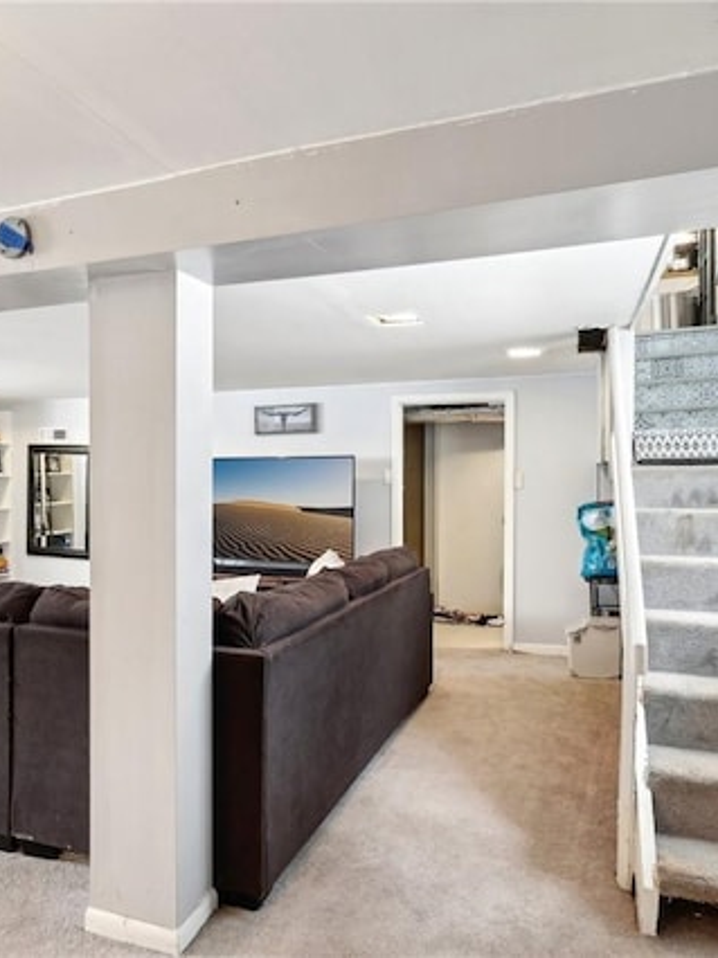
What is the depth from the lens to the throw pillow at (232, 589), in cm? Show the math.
Edges: (211, 589), (259, 582)
Actual span across the view ≈ 29.7 cm
Span in pixels = √((259 - 211)² + (589 - 582)²) = 49 px
Focal length ≈ 690 px
Distance from the camera = focal length · actual span / span in pixels = 690 · 29.7 / 49 = 418.2 cm
